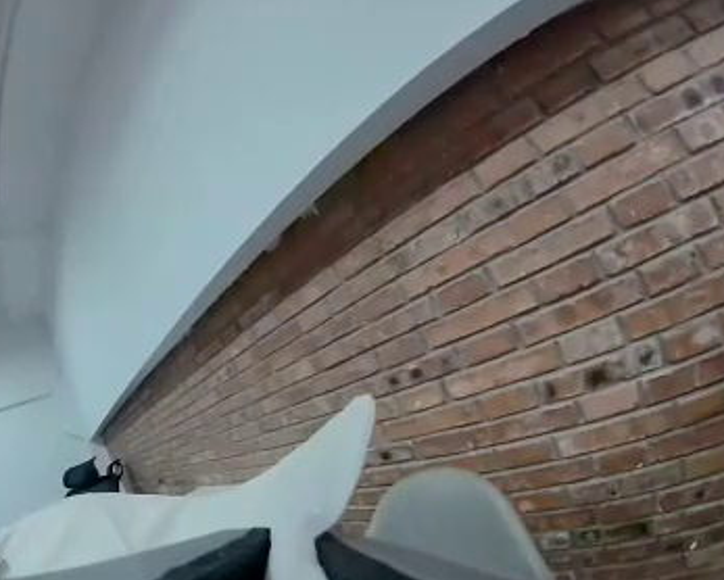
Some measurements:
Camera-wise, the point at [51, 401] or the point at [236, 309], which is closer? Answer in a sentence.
Comparing how far the point at [51, 401] and the point at [236, 309] are from the camera, the nearer is the point at [236, 309].

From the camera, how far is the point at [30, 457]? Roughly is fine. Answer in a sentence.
The distance from the camera to the point at [30, 457] comes out to 1791 mm.

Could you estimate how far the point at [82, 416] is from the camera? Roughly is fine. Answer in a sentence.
The distance from the camera to the point at [82, 416] comes out to 2258 mm.

